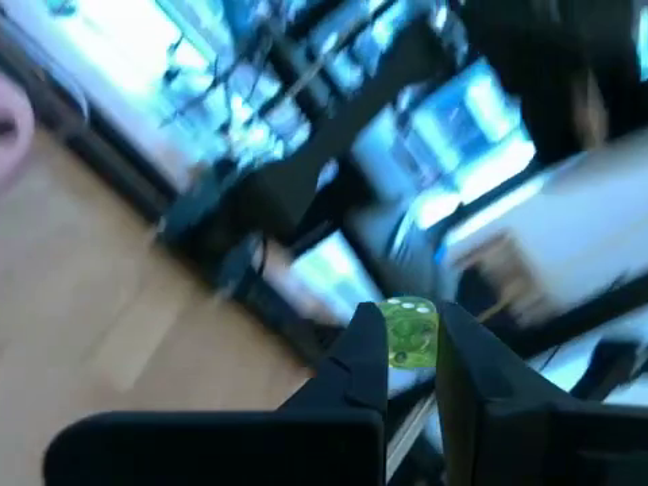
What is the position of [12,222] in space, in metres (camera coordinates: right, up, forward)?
(-0.263, 0.018, 0.386)

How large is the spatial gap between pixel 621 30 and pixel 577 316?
46.8 centimetres

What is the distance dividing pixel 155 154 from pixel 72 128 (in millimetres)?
110

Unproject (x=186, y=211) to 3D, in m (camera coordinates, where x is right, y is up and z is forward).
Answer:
(-0.176, 0.041, 0.579)

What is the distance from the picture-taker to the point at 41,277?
1.240 feet

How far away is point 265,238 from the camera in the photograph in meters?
0.543

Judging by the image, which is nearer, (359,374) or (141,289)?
(359,374)

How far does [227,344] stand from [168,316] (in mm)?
80

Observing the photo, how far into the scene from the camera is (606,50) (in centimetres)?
21.0

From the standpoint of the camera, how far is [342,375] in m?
0.069

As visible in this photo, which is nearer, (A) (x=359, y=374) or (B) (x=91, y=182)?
(A) (x=359, y=374)

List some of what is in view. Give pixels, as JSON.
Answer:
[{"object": "small green die", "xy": [407, 332]}]

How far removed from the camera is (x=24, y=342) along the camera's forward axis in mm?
340

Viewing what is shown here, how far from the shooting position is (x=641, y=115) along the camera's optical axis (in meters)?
0.207

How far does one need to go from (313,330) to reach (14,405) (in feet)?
1.254

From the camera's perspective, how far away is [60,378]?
0.344 metres

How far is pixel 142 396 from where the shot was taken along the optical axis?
0.389 m

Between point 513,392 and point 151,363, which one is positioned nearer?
point 513,392
